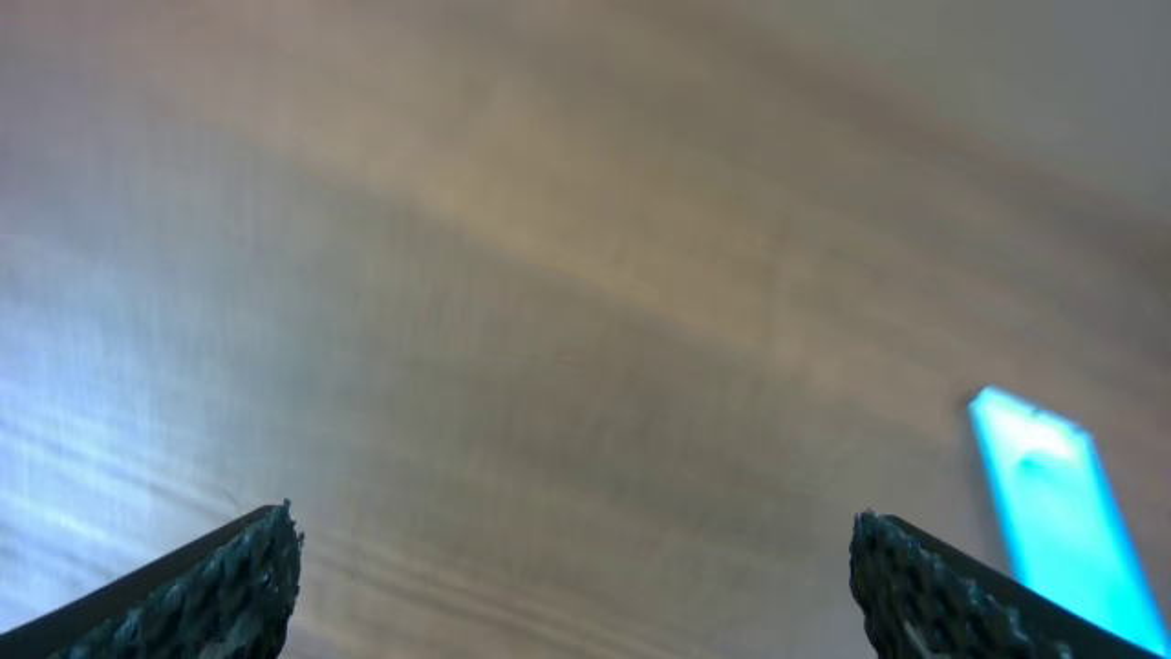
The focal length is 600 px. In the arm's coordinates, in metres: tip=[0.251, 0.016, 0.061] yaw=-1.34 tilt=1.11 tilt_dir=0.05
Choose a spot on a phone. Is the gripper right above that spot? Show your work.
Phone: at (1063, 528)
Going straight down, the gripper lands at: (480, 621)
Gap right in the picture ≈ 0.253 m
Gap up in the picture ≈ 0.053 m
Picture right, in the arm's axes = (cos(yaw), sin(yaw)) = (cos(-1.34), sin(-1.34)) = (0.229, -0.973)
Picture up, in the arm's axes = (-sin(yaw), cos(yaw)) = (0.973, 0.229)
Move = gap right · picture right + gap up · picture up = 0.253 · (0.229, -0.973) + 0.053 · (0.973, 0.229) = (0.110, -0.234) m
Goal = tip + move = (0.251, 0.016) + (0.110, -0.234) = (0.361, -0.218) m
Length of the move = √(0.110² + (-0.234)²) = 0.259 m
Lined up (within 0.02 m)? 0.259 ≥ 0.02, so no
